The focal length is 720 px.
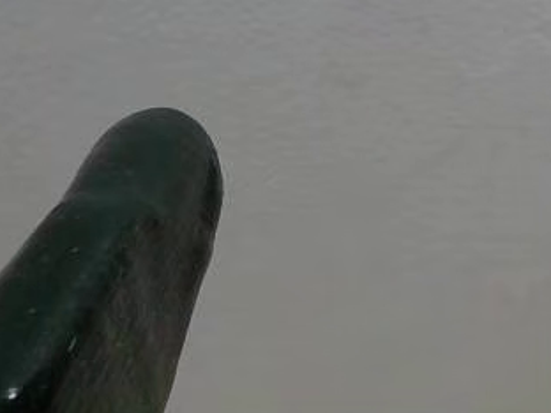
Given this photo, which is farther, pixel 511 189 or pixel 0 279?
pixel 511 189

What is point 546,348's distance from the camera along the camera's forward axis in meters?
0.570

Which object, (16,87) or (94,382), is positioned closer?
(94,382)

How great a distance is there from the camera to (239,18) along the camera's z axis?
0.287 meters

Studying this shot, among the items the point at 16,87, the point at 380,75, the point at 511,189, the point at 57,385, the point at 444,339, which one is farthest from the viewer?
the point at 444,339

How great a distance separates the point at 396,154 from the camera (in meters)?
0.367

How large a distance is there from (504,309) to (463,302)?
1.77 inches

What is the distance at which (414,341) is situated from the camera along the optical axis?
0.486m

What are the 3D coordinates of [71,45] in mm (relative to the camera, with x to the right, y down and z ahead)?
(-73, -60, 273)

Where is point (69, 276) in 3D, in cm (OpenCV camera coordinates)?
(-1.8, 0.6, 6.9)

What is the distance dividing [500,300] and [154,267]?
453 millimetres

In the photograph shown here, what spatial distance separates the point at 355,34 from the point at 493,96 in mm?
98

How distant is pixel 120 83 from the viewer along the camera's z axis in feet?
0.951

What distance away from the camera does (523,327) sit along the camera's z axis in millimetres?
530

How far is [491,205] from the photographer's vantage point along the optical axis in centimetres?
42.3

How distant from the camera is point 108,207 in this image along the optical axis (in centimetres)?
7.7

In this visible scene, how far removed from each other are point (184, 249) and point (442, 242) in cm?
35.7

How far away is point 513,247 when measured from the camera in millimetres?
459

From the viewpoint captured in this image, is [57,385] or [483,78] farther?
[483,78]

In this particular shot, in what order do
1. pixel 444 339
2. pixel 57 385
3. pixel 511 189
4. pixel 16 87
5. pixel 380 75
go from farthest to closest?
1. pixel 444 339
2. pixel 511 189
3. pixel 380 75
4. pixel 16 87
5. pixel 57 385

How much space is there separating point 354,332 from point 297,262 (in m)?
0.086

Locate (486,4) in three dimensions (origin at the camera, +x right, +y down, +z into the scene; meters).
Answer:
(0.099, -0.096, 0.322)

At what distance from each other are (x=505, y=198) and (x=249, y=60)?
202 millimetres
